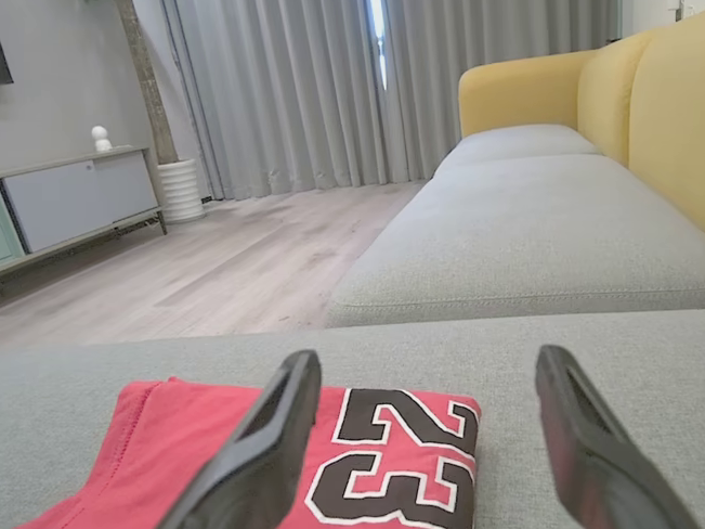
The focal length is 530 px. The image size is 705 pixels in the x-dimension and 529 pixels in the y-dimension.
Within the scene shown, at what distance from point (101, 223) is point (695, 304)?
2.725m

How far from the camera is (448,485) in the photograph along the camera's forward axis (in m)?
0.226

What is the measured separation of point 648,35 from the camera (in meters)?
1.501

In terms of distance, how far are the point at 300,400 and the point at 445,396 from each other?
0.203 metres

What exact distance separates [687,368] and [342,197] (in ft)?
10.485

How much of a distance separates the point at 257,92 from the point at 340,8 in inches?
31.57

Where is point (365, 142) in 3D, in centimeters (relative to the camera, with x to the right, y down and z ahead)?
(9.9, -83.2, 380.2)

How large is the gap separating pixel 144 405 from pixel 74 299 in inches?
83.58

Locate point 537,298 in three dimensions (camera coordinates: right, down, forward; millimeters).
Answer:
(219, 39, 610)

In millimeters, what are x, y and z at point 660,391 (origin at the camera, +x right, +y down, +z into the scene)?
(191, 78, 304)

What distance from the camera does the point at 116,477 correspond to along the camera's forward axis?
0.284 meters

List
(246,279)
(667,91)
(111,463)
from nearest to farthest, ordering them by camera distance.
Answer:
1. (111,463)
2. (667,91)
3. (246,279)

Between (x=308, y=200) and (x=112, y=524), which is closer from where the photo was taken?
(x=112, y=524)

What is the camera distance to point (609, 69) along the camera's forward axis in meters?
1.705

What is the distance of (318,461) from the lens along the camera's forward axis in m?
0.250

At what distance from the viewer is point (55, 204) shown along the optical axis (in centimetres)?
252.0

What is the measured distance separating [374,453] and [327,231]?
2431mm

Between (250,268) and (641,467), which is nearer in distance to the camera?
(641,467)

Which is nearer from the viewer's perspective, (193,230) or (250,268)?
(250,268)

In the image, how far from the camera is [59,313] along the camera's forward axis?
80.55 inches

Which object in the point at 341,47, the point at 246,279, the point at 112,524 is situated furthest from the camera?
the point at 341,47

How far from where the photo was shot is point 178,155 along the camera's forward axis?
3597 mm

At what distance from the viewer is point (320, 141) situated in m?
3.900
